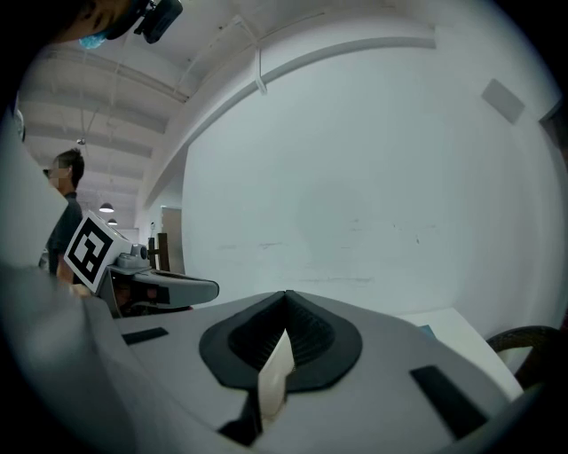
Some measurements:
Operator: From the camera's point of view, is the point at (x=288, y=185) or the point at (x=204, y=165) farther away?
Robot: Looks like the point at (x=204, y=165).
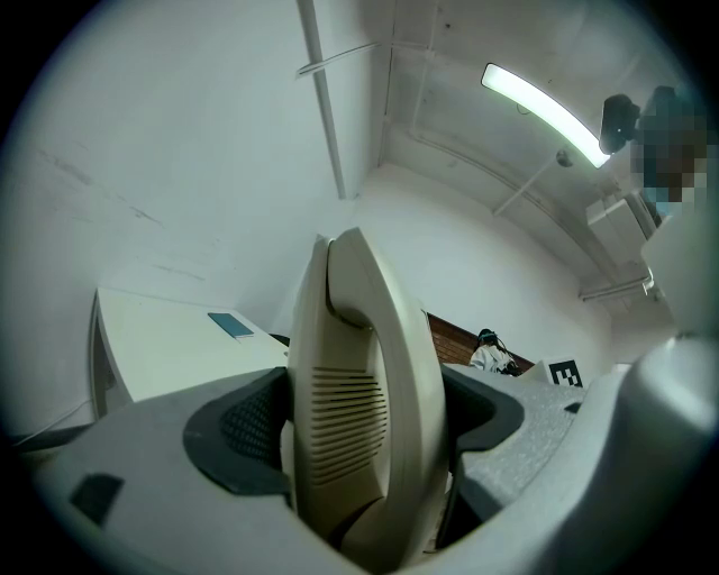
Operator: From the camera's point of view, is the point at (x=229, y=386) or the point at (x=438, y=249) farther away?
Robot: Looks like the point at (x=438, y=249).
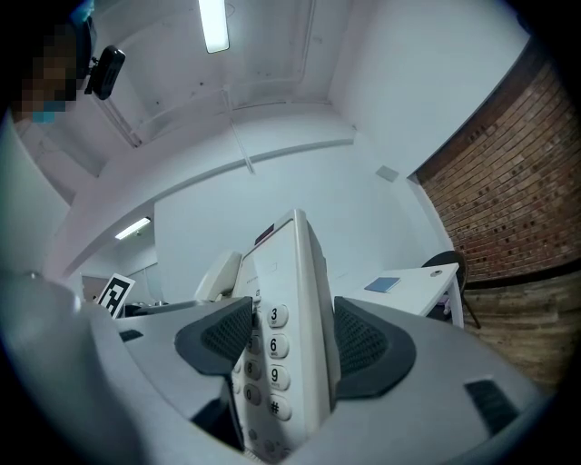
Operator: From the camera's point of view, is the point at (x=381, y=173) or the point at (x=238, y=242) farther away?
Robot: Looks like the point at (x=381, y=173).
